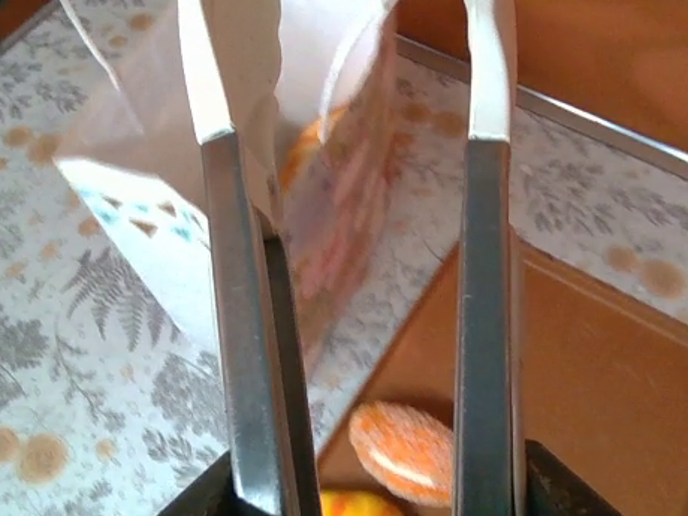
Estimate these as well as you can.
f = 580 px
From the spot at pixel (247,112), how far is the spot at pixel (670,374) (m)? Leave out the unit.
0.495
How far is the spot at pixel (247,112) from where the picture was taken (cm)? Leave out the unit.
10.2
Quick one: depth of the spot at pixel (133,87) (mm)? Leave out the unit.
328
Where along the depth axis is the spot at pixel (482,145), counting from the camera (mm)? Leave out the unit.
91
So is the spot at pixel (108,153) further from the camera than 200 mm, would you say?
Yes
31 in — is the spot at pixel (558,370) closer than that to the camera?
Yes
